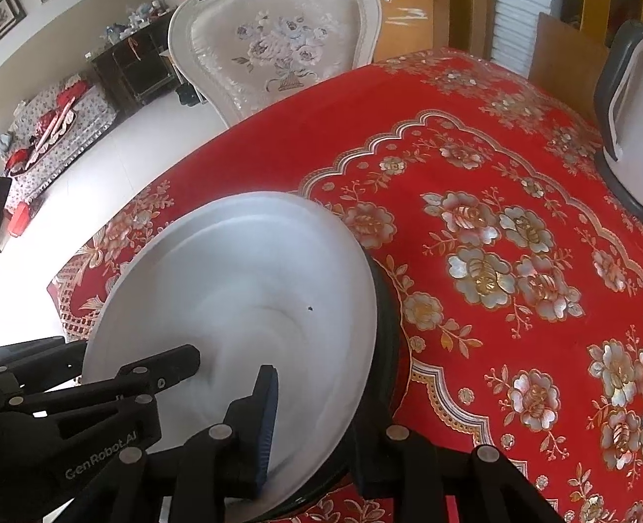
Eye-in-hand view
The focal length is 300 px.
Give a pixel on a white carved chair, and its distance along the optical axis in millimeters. (281, 47), 581 mm
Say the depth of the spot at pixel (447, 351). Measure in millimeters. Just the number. 192
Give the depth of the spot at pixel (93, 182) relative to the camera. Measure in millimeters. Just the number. 1824
